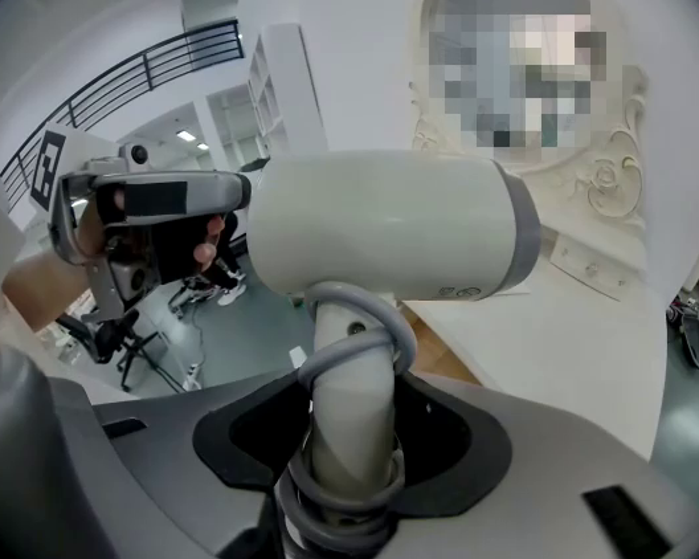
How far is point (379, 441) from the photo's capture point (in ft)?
0.225

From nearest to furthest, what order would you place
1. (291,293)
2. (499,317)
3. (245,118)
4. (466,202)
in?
(466,202) → (291,293) → (499,317) → (245,118)

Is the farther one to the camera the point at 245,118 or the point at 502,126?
the point at 245,118

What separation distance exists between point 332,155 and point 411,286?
0.212ft

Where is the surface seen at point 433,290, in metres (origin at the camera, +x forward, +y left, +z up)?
(0.082, -0.036, -0.005)

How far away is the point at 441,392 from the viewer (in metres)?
0.065

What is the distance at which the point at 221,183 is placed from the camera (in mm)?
102

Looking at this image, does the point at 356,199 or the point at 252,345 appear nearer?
the point at 356,199

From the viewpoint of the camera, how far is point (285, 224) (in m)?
0.072

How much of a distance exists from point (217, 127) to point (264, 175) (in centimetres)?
388.1

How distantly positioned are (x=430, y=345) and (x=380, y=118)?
85.6 centimetres

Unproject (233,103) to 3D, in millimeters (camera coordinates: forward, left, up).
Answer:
(2237, 1822, 2740)

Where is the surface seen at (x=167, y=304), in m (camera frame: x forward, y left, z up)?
(1.756, 2.010, -0.287)

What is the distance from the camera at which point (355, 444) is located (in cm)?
6.7

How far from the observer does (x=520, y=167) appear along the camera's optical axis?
1.156 feet

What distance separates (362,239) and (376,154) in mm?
39

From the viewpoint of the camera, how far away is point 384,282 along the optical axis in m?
0.079

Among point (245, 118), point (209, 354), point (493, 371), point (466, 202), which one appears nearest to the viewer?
point (466, 202)

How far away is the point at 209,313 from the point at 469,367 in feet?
6.216

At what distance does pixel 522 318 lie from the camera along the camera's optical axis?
0.246 metres

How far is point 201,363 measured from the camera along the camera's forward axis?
1123 mm

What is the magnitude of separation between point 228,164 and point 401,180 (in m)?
3.671
